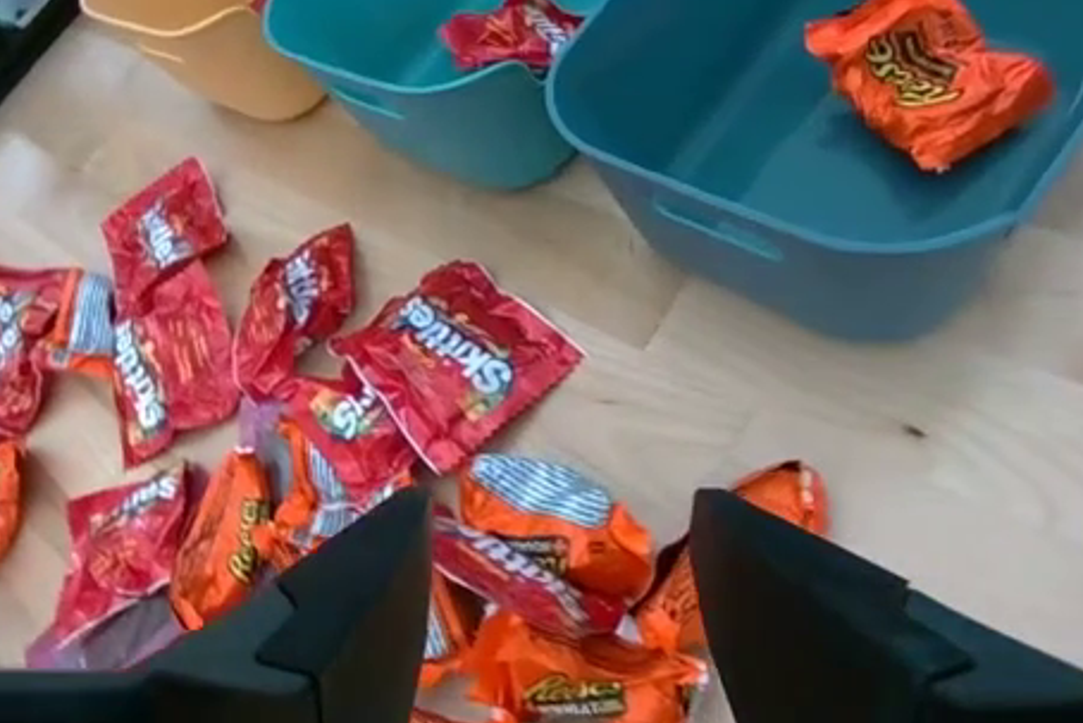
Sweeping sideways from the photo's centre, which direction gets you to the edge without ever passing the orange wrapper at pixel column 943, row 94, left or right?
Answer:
left
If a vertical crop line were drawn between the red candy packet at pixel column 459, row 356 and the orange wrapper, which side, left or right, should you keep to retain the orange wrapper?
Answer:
right
